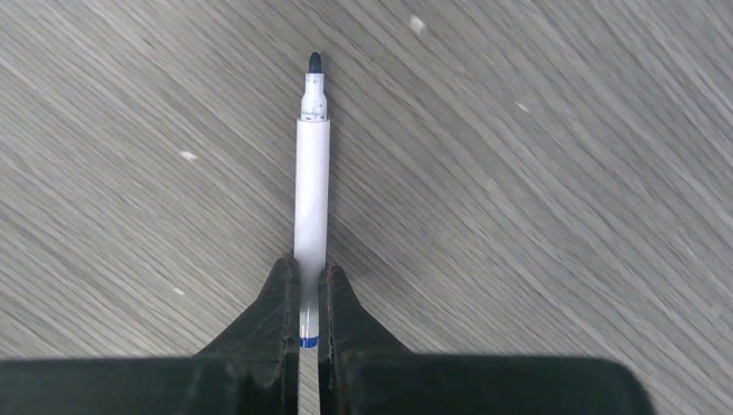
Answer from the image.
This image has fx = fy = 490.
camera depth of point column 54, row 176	0.137 m
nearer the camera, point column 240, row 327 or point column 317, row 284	point column 240, row 327
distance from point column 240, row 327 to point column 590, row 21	0.115 m
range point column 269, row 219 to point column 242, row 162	0.019 m
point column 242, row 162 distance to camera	0.138 m
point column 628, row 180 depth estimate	0.145 m
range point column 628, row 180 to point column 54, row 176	0.168 m
